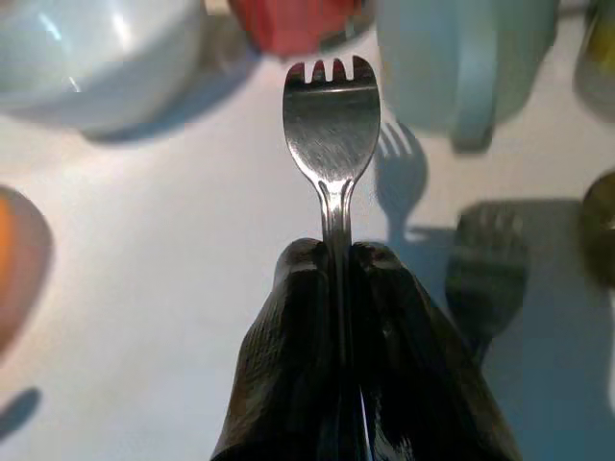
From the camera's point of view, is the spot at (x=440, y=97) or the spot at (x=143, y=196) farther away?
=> The spot at (x=143, y=196).
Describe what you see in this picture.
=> A dark gripper holds a metal fork over a white surface, with a white bowl, a red object, a pale green mug and another fork around it.
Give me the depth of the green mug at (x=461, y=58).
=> ~5.3 in.
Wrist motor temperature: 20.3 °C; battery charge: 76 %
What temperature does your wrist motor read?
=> 20.3 °C
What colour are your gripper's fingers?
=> Black
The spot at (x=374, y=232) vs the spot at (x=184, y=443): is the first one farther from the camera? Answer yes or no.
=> Yes.
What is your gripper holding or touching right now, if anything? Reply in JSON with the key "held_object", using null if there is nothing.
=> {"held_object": "fork"}
